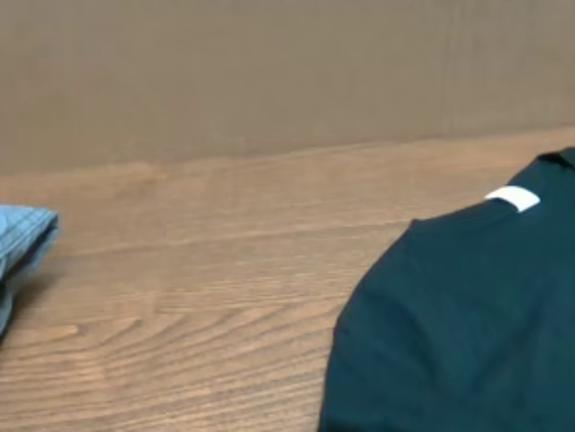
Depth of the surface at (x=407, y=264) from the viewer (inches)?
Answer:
16.4 inches.
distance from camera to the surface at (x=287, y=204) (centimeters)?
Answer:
52.2 centimeters.
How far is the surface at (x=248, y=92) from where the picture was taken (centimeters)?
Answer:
58.5 centimeters.
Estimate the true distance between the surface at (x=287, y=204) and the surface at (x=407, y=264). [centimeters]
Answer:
13.9 centimeters.
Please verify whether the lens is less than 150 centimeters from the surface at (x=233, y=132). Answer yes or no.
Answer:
Yes.
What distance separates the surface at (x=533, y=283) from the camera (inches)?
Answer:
16.0 inches.
